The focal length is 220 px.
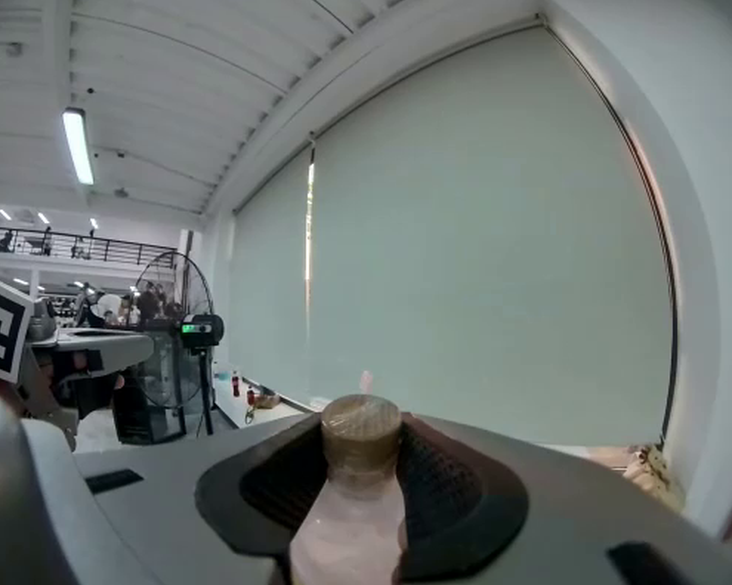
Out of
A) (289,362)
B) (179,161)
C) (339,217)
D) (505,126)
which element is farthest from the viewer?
(179,161)

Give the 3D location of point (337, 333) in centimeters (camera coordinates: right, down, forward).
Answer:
(-15.9, 23.0, 124.5)

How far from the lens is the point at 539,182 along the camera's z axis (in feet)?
2.200

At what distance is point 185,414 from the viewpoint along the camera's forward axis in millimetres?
1931

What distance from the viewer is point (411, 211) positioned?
3.312ft

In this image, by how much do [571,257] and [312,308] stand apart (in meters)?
1.337

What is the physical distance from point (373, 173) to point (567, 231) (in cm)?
98.1

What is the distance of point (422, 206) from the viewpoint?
97.8cm

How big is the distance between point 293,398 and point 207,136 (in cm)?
263.7

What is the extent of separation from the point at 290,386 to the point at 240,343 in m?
1.083

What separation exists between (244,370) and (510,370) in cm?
235.1

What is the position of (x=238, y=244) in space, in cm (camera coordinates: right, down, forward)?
(-152.2, -58.8, 245.8)

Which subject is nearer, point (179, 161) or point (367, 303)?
point (367, 303)

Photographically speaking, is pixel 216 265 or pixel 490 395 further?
pixel 216 265

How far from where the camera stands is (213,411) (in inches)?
86.13

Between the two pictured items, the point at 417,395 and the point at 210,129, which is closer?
the point at 417,395

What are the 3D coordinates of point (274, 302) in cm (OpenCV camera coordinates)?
(-74.8, 7.5, 174.8)

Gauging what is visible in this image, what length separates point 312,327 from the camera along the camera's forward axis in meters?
1.398

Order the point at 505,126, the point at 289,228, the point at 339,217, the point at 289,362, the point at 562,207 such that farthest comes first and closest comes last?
the point at 289,228 → the point at 289,362 → the point at 339,217 → the point at 505,126 → the point at 562,207

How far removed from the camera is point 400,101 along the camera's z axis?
112.0 cm

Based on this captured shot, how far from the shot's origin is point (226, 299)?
2556mm

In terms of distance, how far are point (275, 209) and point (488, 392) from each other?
2077mm

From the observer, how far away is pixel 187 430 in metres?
1.619
